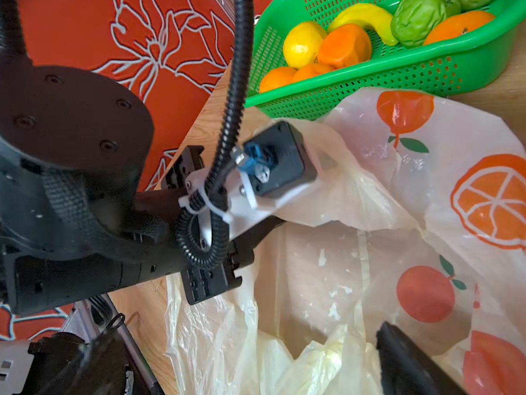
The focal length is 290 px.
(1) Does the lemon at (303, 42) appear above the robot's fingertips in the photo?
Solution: Yes.
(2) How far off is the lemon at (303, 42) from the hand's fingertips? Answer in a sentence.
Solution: The straight-line distance between the gripper tips and the lemon at (303, 42) is 17.7 inches.
